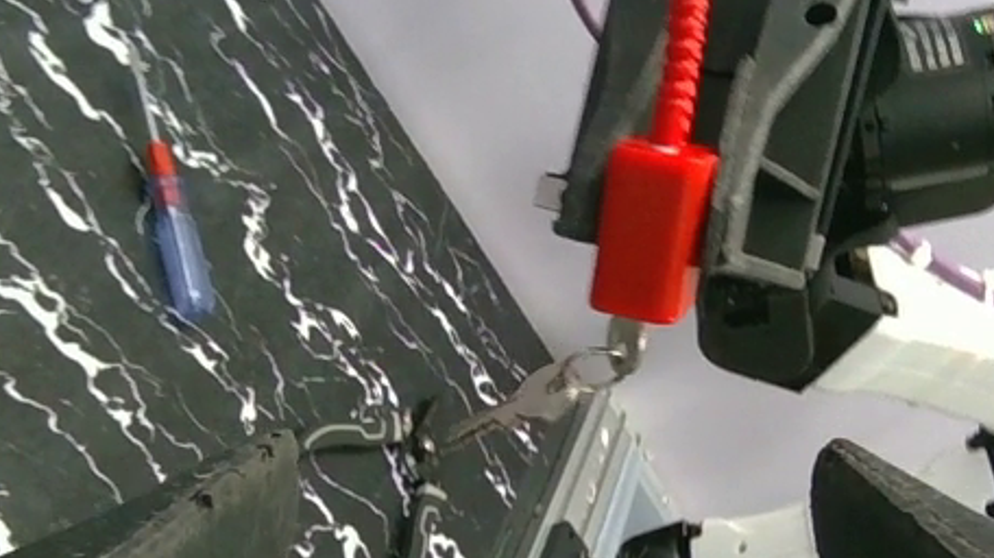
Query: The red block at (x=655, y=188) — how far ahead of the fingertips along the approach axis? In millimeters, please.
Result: 44mm.
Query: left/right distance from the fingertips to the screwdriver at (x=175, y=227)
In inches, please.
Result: Left by 8.4in.
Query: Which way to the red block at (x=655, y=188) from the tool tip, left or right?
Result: Right.
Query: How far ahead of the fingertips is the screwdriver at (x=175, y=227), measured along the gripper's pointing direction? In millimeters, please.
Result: 298mm.
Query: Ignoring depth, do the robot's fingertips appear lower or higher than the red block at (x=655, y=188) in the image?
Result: Lower.
